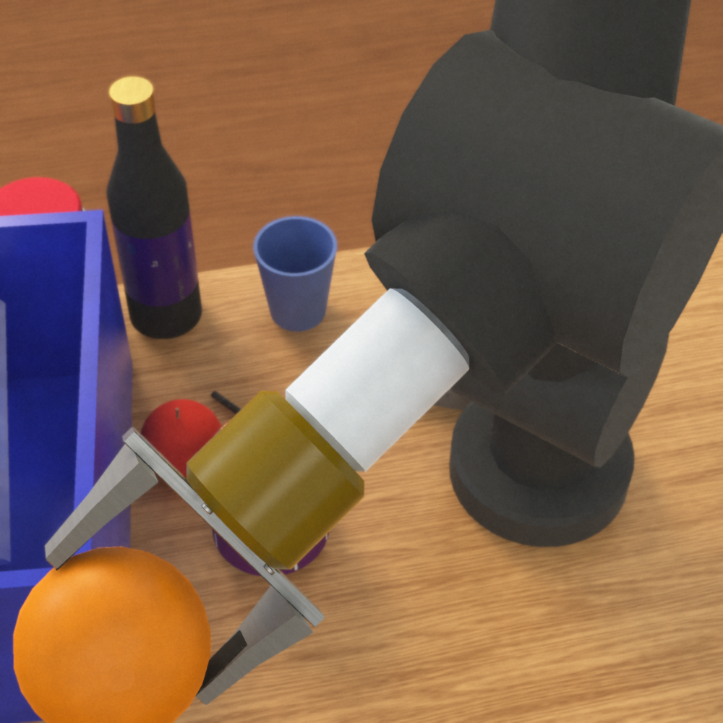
Q: Would you say the bolt @ (225, 402) is behind point (194, 680), depth-wise, from the camera's view?
Options: Yes | No
A: Yes
Q: So how far away from us is the cup @ (296, 254) in this picture?
Options: 213.5 cm | 110.3 cm
A: 110.3 cm
Q: Depth to point (531, 212), please.
Options: 20.4 cm | 49.2 cm | 31.7 cm | 76.3 cm
A: 49.2 cm
Q: Guess how far the bottle @ (151, 219) is from the lens.
Options: 67.2 cm | 147.1 cm | 45.4 cm | 99.4 cm
A: 99.4 cm
Q: The cup @ (296, 254) and point (632, 89): distance?
Options: 212.9 cm | 397.2 cm | 61.2 cm | 114.1 cm
A: 61.2 cm
